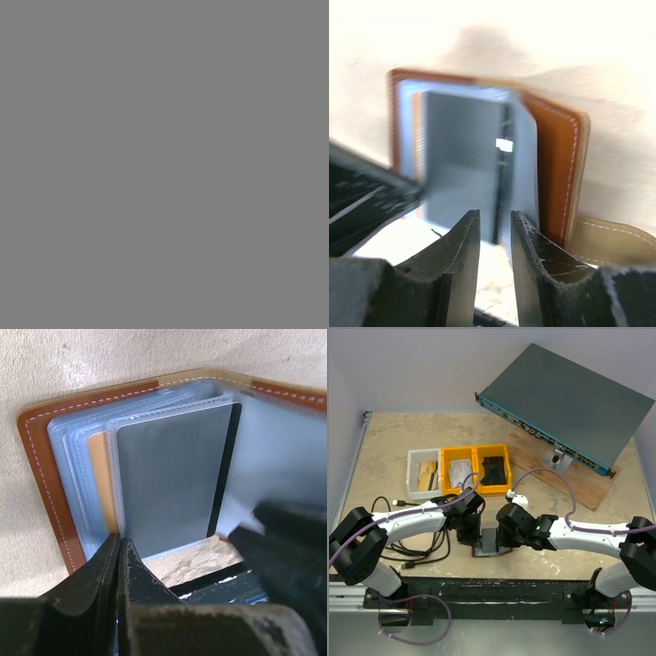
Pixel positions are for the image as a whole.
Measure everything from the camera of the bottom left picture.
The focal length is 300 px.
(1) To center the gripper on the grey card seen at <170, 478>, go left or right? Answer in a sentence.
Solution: Relative to the end effector, the grey card seen at <170, 478> falls on the right.
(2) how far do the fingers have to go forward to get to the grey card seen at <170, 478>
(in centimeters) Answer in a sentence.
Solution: The remaining forward travel before the fingers are even with the grey card seen at <170, 478> is 1.5 cm.
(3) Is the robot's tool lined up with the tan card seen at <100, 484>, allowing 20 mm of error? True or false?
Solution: false
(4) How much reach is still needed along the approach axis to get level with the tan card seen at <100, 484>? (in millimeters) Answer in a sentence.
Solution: The tan card seen at <100, 484> lies ahead of the gripper tips, along the gripper axis, by 6 mm.
